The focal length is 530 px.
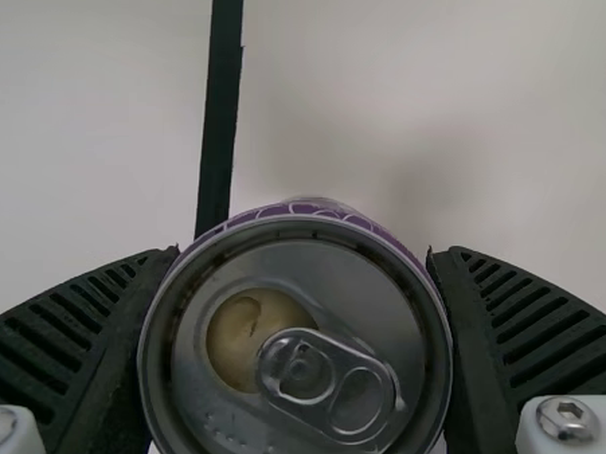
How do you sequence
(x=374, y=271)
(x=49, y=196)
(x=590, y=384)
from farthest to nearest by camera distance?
(x=49, y=196), (x=374, y=271), (x=590, y=384)

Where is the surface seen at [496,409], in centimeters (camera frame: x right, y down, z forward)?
(2.7, 2.5, 7.1)

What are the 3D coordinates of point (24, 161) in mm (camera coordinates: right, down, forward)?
(-159, -37, 314)

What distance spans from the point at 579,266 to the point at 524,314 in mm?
272

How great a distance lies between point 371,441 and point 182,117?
0.259 m

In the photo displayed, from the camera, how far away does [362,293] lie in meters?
0.092

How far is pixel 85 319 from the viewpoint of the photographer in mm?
96

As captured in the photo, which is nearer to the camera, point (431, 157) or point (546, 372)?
point (546, 372)

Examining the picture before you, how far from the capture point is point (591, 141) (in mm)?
321

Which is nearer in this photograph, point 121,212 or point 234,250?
point 234,250

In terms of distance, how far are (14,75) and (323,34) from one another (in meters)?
0.179

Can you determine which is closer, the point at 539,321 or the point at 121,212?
the point at 539,321

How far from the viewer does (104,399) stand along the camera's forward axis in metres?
0.079

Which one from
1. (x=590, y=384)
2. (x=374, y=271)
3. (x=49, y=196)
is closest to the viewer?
(x=590, y=384)

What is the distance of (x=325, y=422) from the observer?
0.090m

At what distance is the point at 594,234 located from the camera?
12.66 inches

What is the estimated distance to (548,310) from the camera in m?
0.088

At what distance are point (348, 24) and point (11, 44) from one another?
0.195 metres

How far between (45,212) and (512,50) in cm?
29.6

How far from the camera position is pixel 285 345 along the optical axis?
8.9 centimetres

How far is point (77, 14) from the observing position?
0.314 m

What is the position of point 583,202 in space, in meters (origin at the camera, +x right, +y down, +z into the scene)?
(0.178, -0.016, 0.321)
